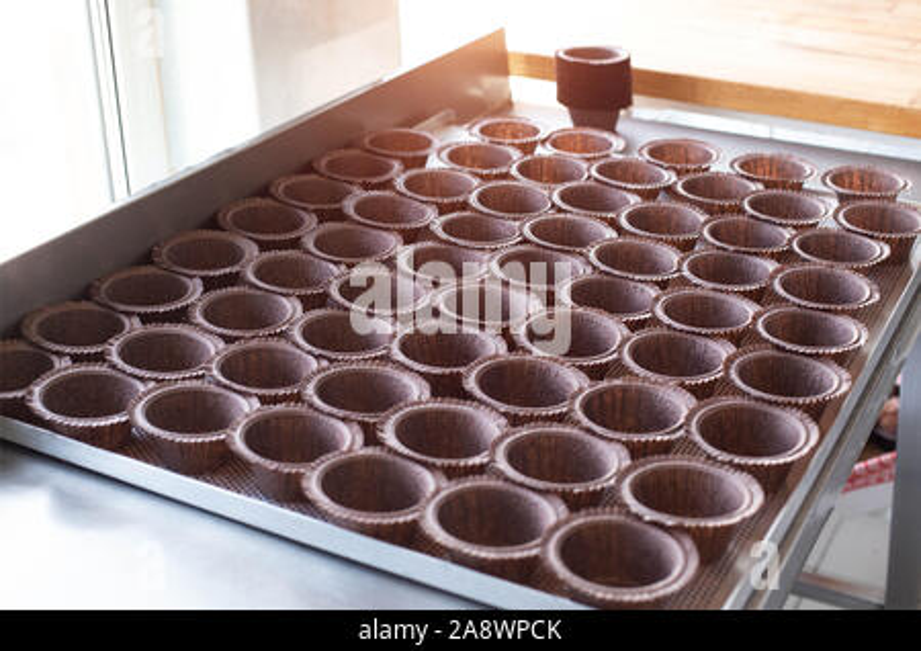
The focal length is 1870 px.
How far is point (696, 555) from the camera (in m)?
0.854
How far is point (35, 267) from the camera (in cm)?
104.9
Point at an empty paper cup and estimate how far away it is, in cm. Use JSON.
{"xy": [619, 559], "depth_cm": 87.8}
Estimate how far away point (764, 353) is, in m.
1.024
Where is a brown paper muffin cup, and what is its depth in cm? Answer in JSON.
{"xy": [490, 525], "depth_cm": 89.9}
